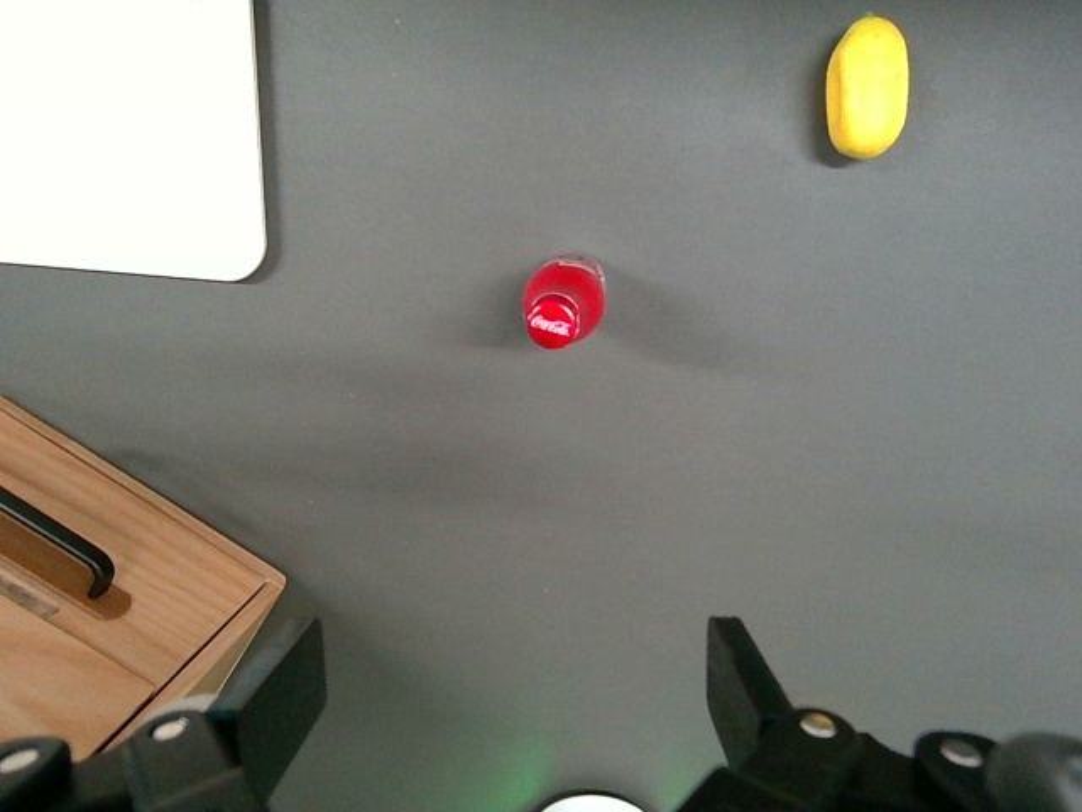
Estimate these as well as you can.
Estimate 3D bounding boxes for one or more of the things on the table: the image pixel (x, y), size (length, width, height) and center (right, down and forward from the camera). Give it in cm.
red coca-cola bottle: [563, 301]; [4.2, 4.1, 18.6]; [1.9, -7.7, 42.0] cm

